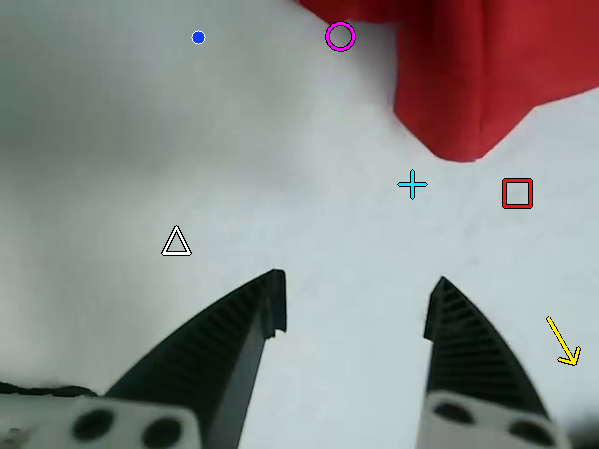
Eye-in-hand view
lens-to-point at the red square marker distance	168 millimeters
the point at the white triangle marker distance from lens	173 millimeters
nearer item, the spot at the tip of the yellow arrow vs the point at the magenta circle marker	the point at the magenta circle marker
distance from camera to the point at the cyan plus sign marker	166 millimeters
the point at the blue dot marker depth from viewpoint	145 millimeters
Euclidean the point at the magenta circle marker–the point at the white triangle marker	101 millimeters
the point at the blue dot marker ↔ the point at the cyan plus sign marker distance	95 millimeters
